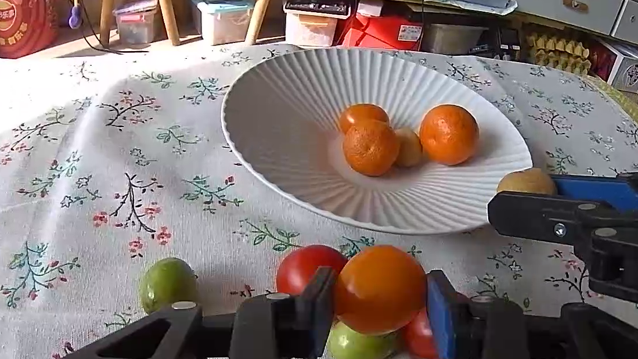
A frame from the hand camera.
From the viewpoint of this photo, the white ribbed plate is 28.9 cm away.
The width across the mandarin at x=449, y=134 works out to 4.0 cm.
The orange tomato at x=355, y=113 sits 29.7 cm from the camera.
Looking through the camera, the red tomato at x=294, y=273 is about 19.1 cm away.
